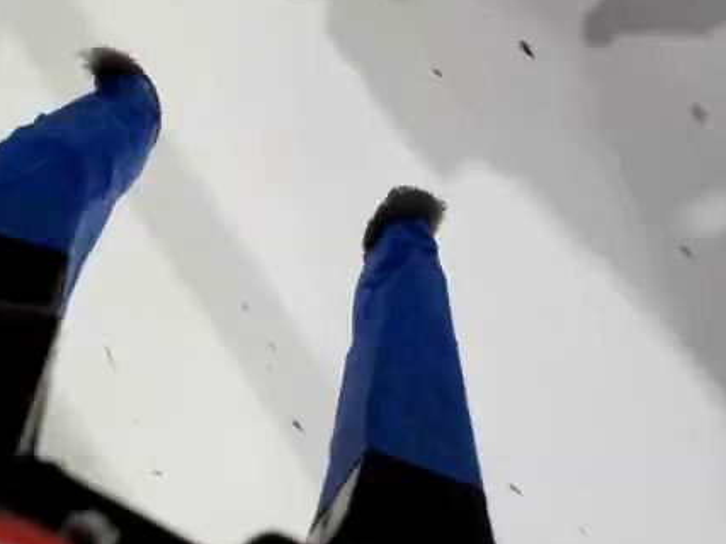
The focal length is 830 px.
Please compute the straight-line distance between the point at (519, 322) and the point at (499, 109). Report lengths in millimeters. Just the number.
60

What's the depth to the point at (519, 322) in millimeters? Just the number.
228

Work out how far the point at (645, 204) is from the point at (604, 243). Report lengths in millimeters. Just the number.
15

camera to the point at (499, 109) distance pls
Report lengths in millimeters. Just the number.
202

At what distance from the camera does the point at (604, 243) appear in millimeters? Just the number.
204

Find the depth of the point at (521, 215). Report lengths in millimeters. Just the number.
213

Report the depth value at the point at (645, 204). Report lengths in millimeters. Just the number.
194

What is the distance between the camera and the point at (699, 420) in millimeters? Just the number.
211

